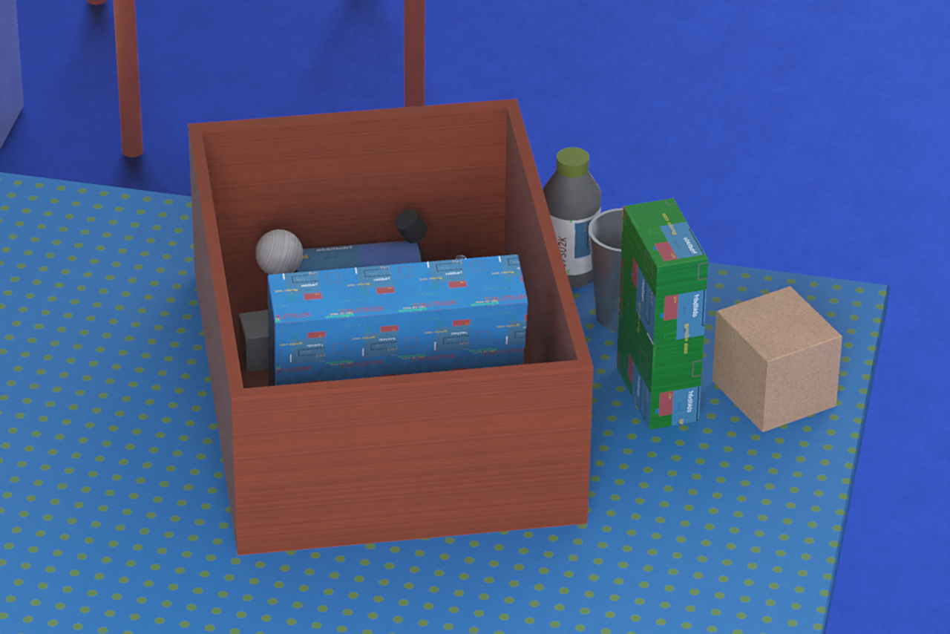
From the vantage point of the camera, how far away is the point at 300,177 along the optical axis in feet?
11.122

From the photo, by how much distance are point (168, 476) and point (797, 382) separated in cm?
55.6

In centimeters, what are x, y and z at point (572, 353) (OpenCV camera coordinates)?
(8.2, 3.0, 310.6)

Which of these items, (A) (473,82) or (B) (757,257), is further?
(A) (473,82)

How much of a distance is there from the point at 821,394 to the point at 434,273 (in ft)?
1.231

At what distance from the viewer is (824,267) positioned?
4.727 meters

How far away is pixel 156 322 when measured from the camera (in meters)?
3.395

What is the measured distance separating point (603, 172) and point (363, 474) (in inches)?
72.13

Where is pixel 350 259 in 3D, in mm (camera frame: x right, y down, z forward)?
(-112, -52, 3360)

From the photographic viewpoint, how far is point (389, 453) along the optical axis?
309.6 centimetres

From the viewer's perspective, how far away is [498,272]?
3.176 metres

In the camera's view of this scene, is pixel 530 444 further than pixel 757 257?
No

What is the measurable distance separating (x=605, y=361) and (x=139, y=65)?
1.860 meters

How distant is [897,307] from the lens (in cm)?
466.1

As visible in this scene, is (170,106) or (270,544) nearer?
(270,544)

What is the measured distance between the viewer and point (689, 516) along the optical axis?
318.5cm

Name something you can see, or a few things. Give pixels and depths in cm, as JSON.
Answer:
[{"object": "cap", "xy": [411, 226], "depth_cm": 336.4}, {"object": "box", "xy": [776, 358], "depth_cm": 323.1}]

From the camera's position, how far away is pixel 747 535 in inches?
124.61
